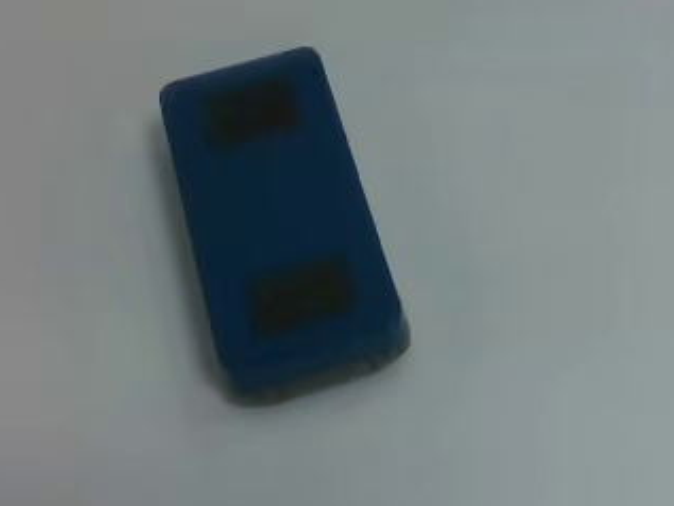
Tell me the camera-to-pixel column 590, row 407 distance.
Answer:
378mm.
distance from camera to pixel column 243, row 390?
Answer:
378mm.
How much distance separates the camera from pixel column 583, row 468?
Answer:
367mm.
